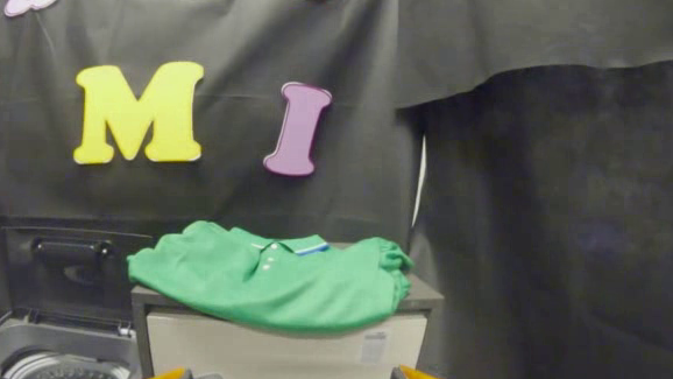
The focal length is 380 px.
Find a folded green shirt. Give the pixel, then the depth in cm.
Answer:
[276,276], 44.2 cm

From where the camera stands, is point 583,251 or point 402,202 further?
point 402,202

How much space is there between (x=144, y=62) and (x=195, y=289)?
83.5 cm

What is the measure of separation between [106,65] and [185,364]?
93.9 centimetres

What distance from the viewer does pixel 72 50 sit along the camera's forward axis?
817 millimetres

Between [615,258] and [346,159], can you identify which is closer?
[615,258]

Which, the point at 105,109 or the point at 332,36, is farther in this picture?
the point at 332,36

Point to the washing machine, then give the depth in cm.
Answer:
[50, 376], 47.4 cm

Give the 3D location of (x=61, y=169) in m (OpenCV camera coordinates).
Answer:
(-0.762, -0.088, 0.843)

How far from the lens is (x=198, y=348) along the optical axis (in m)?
0.365

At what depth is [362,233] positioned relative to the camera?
1.076 m

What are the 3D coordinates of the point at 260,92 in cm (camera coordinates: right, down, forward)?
(-20.5, -31.3, 100.1)

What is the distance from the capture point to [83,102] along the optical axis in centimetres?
84.8

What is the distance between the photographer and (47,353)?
0.530m

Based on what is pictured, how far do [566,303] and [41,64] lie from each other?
1.445 metres

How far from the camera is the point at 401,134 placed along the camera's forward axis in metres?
1.052

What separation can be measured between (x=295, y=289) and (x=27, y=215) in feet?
3.095

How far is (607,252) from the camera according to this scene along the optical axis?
0.463 metres

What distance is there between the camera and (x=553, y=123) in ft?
1.882
